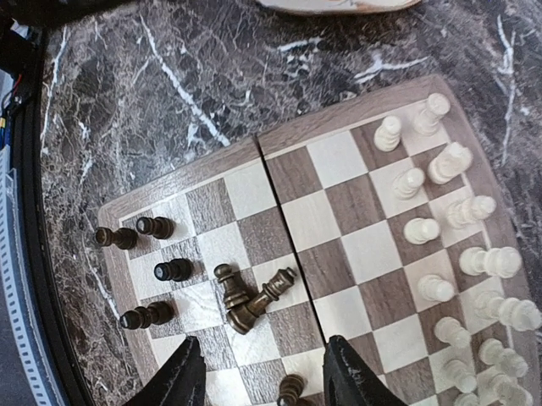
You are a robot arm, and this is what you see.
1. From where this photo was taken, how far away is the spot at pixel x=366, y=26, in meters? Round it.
Approximately 0.21m.
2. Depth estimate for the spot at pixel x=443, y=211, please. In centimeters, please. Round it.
Somewhere near 16cm.
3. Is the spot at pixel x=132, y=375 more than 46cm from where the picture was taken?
Nope
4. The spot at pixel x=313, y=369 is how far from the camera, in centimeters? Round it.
The depth is 16cm.
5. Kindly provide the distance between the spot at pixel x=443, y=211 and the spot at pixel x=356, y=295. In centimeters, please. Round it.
approx 7cm
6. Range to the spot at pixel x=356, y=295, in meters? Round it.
Roughly 0.16m.
